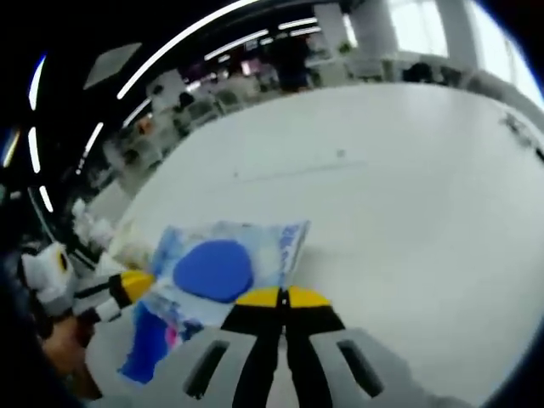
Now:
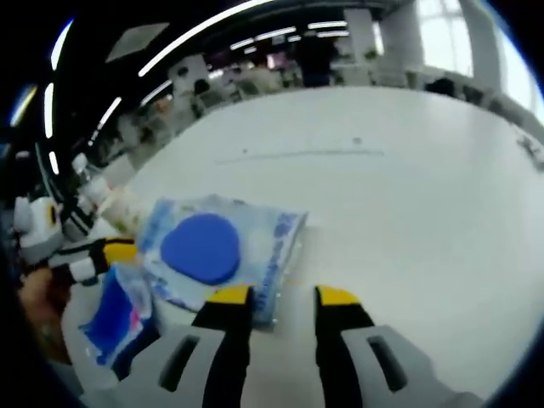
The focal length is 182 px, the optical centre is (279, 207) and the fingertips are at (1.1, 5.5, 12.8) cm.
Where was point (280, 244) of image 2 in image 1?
[285, 254]
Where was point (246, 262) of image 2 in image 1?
[259, 277]
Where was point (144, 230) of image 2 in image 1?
[153, 260]
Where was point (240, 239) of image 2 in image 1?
[251, 258]
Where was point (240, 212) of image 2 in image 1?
[247, 233]
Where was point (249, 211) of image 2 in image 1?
[254, 230]
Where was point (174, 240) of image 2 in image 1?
[187, 266]
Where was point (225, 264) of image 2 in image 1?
[239, 282]
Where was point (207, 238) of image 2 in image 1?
[219, 262]
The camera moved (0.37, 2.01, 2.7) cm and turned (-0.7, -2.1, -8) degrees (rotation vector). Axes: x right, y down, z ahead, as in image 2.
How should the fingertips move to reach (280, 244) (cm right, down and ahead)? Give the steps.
In image 1: (285, 254)
Lens distortion: too large to triangulate
Depth ≈ 14.0 cm
Right of the camera = (x - centre x) × depth / focal length = (280 - 279) × 14.0 / 182 = 0.1 cm
Down from the camera = (y - centre y) × depth / focal length = (244 - 207) × 14.0 / 182 = 2.8 cm
From the fingertips = (right, down, depth) - fingertips = (0.1, 2.8, 14.0) - (1.1, 5.5, 12.8) = (-1.0, -2.7, 1.2) cm
Would the fingertips close on that exact spot? no
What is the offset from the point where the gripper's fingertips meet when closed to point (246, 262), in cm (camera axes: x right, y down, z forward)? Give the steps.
In image 1: (259, 277)
Lens distortion: too large to triangulate
Depth ≈ 14.4 cm
Right of the camera ≈ -2.7 cm
Down from the camera ≈ 4.6 cm
From the fingertips = (right, down, depth) - fingertips = (-2.7, 4.6, 14.4) - (1.1, 5.5, 12.8) = (-3.8, -0.9, 1.6) cm
Would the fingertips close on that exact spot? no
